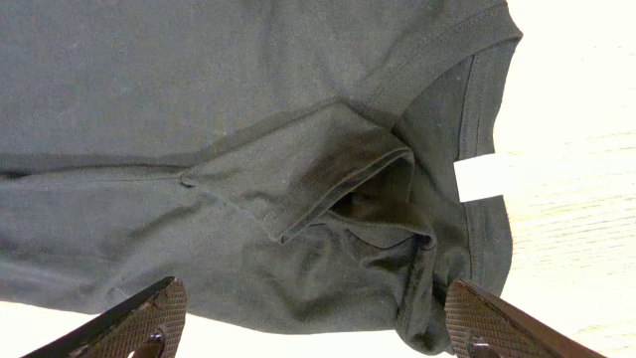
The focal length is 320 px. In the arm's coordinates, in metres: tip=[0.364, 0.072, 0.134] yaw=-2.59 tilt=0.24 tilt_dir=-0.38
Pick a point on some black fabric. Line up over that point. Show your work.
Black fabric: pixel (237, 134)
Going straight down, the gripper lands at: (342, 188)
Offset right in the picture ≈ -0.079 m
Offset up in the picture ≈ 0.031 m
Picture right, in the arm's axes = (cos(yaw), sin(yaw)) = (cos(-2.59), sin(-2.59)) = (-0.852, -0.524)
Picture up, in the arm's axes = (-sin(yaw), cos(yaw)) = (0.524, -0.852)
Move = offset right * picture right + offset up * picture up = -0.079 * (-0.852, -0.524) + 0.031 * (0.524, -0.852) = (0.084, 0.015) m
Target = tip + move = (0.364, 0.072) + (0.084, 0.015) = (0.448, 0.087) m
Distance to move = sqrt(0.084^2 + 0.015^2) = 0.085 m
Lined up to begin with (within 0.02 m)? 0.085 >= 0.02, so no
